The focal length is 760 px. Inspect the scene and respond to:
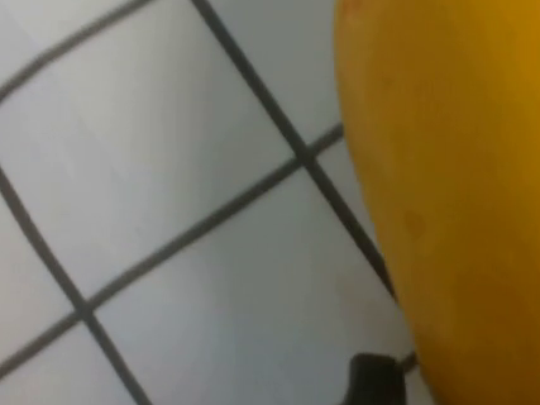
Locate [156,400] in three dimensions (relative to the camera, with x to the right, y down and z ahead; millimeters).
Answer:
(-21, 37, 141)

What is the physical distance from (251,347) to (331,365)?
0.050ft

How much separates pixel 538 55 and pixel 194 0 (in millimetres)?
93

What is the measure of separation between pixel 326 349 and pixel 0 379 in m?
0.06

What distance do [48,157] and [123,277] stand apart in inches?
1.07

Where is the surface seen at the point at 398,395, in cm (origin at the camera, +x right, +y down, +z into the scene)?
(1.7, 2.5, 9.6)

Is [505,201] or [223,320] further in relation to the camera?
[223,320]

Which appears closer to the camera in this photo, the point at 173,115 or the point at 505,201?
the point at 505,201

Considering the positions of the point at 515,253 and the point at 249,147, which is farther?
the point at 249,147

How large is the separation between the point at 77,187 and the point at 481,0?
96mm

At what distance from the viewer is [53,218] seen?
148 millimetres

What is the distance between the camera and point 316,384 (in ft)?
0.45

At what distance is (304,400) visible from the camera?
0.449ft

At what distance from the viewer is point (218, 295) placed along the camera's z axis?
0.14m

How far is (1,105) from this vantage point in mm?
152

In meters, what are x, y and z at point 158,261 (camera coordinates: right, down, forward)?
(-0.021, 0.011, 0.144)

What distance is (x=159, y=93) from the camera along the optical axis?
0.15 m

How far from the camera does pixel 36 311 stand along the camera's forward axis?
0.479ft

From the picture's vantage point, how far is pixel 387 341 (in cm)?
13.6

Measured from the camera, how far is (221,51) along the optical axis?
0.15m

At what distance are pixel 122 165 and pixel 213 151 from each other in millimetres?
18
